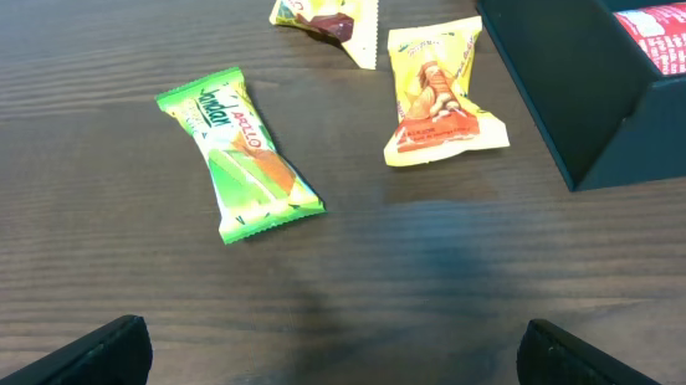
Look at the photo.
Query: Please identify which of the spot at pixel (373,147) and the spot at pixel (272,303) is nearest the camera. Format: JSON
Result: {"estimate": "spot at pixel (272,303)"}
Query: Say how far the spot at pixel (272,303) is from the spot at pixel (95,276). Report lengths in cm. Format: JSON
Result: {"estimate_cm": 10.6}
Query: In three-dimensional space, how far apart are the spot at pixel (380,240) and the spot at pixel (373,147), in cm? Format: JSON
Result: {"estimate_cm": 6.5}
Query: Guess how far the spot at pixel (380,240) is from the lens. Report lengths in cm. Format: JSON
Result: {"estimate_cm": 21.8}
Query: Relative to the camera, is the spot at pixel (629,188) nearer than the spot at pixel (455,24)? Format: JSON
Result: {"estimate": true}
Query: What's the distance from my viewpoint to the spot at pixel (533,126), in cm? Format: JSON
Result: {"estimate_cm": 25.2}
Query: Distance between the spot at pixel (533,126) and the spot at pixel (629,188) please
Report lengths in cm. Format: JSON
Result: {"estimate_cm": 6.2}
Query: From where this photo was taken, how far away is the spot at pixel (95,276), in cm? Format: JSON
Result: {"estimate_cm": 22.1}
